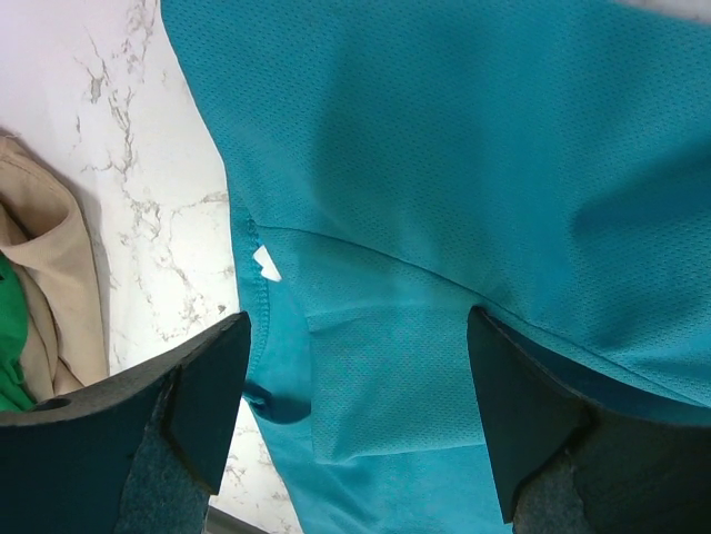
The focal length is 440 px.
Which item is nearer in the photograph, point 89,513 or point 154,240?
point 89,513

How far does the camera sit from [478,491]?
0.212m

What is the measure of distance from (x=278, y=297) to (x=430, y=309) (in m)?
0.070

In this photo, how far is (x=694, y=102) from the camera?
0.369 ft

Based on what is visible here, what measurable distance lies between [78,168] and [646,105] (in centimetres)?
22.5

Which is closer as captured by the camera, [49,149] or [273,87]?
[273,87]

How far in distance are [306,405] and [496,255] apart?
0.415 feet

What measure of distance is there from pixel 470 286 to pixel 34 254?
0.621ft

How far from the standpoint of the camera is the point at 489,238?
13.7 centimetres

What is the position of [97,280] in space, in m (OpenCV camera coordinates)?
(-0.144, 0.007, 0.234)

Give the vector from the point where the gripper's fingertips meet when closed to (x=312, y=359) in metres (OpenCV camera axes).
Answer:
(-0.020, 0.022, 0.045)

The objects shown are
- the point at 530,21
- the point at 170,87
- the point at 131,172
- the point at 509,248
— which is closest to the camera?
the point at 530,21

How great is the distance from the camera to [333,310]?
17.8 cm

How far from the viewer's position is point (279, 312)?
19.6cm

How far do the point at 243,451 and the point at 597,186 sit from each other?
0.240 meters

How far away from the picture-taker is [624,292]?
12.8 centimetres

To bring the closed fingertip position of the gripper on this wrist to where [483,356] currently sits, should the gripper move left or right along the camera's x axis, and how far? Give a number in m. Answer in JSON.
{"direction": "right", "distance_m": 0.038}

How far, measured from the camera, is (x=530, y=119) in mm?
124

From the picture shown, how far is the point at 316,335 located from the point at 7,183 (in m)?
0.166

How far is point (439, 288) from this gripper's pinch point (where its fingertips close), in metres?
0.031

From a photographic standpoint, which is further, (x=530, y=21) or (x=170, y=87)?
(x=170, y=87)

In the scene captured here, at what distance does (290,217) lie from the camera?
0.505 feet

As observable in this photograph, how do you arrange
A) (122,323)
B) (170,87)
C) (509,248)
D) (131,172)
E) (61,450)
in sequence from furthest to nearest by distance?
(122,323) → (131,172) → (170,87) → (509,248) → (61,450)

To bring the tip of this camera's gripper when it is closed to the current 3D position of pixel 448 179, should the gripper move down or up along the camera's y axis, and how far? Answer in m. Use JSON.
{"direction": "up", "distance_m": 0.045}

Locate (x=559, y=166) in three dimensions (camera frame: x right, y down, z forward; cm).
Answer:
(5.8, -3.0, 12.8)

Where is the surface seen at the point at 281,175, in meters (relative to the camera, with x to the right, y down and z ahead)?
(-0.026, -0.030, 0.142)

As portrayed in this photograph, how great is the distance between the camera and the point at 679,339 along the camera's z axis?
0.124m
